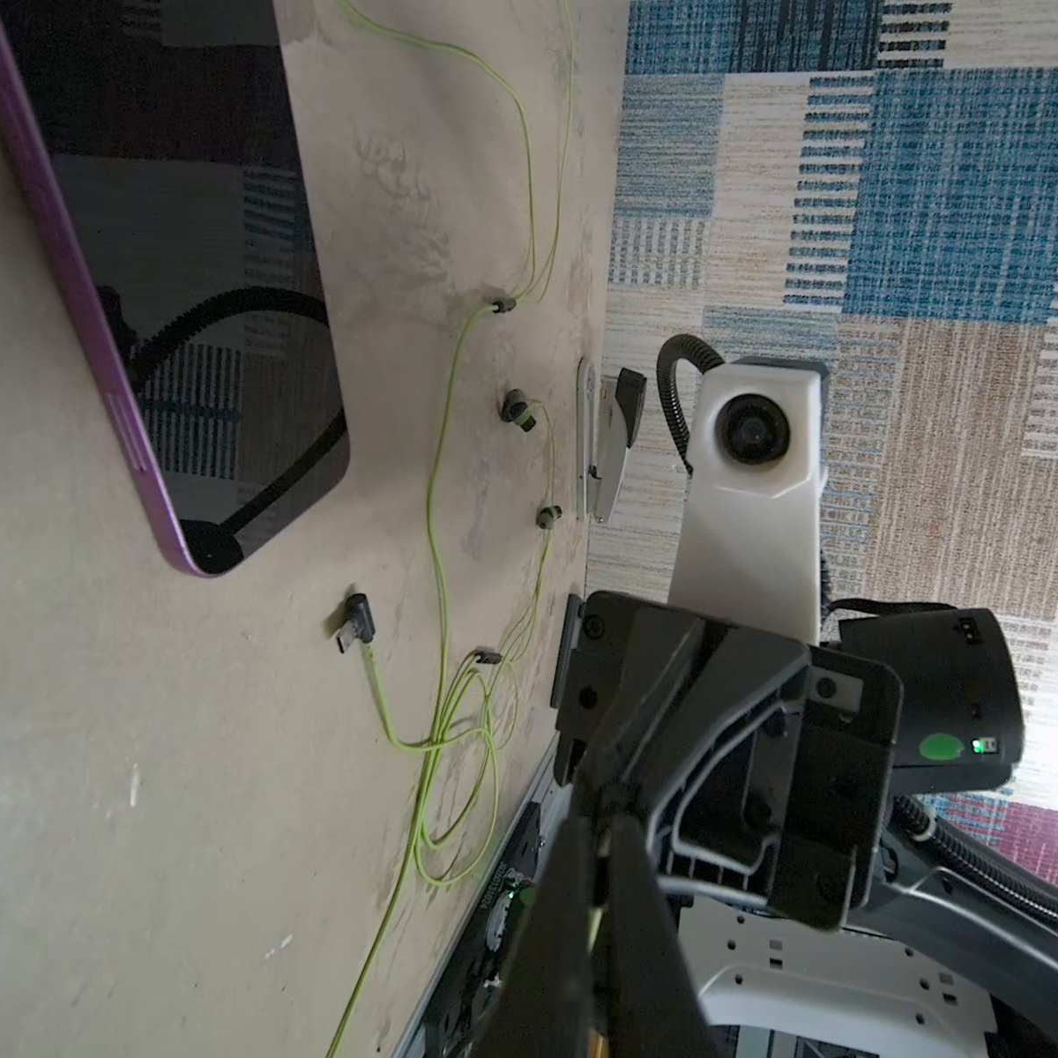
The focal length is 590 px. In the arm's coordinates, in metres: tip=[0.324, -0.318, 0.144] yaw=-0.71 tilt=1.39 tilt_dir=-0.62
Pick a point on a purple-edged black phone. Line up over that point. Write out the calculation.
Purple-edged black phone: pixel (197, 275)
Where the gripper would land: (2, 743)
Gap right in the picture ≈ 0.058 m
Gap up in the picture ≈ 0.080 m
Picture right, in the arm's axes = (cos(yaw), sin(yaw)) = (cos(-0.71), sin(-0.71)) = (0.758, -0.652)
Picture up, in the arm's axes = (-sin(yaw), cos(yaw)) = (0.652, 0.758)
Move = gap right * picture right + gap up * picture up = 0.058 * (0.758, -0.652) + 0.080 * (0.652, 0.758) = (0.096, 0.023) m
Goal = tip + move = (0.324, -0.318) + (0.096, 0.023) = (0.420, -0.295) m
Length of the move = sqrt(0.096^2 + 0.023^2) = 0.099 m
Lined up already (within 0.02 m)? 0.099 >= 0.02, so no
